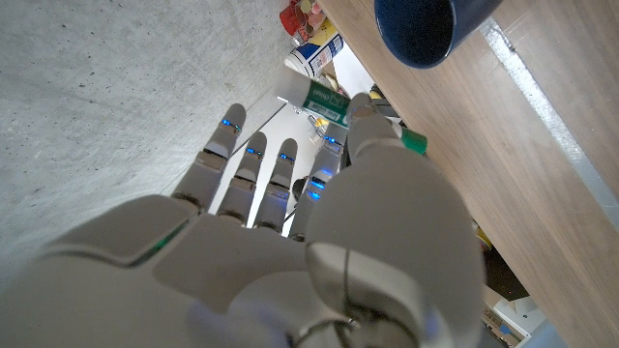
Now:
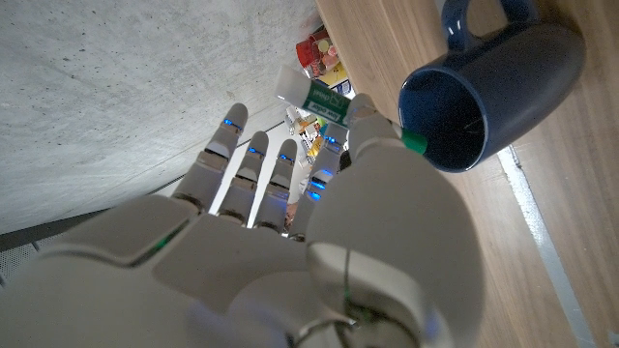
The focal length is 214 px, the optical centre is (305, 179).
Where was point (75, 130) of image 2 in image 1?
[105, 152]
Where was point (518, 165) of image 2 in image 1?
[511, 48]
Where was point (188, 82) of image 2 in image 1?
[187, 82]
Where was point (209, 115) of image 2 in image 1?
[214, 112]
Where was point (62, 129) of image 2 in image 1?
[95, 154]
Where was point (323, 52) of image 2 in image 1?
[307, 13]
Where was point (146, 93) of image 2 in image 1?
[154, 102]
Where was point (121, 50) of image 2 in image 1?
[123, 65]
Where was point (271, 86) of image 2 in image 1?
[265, 68]
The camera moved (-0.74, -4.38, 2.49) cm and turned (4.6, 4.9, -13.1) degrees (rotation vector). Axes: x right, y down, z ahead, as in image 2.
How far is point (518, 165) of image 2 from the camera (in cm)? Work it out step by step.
Match in image 1: (511, 48)
Lens distortion: small, but non-square pixels can throw off triangulation
Estimated depth ≈ 22.7 cm
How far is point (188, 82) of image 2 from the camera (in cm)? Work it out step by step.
Match in image 1: (187, 82)
Lens distortion: small, but non-square pixels can throw off triangulation
Estimated depth ≈ 67.9 cm
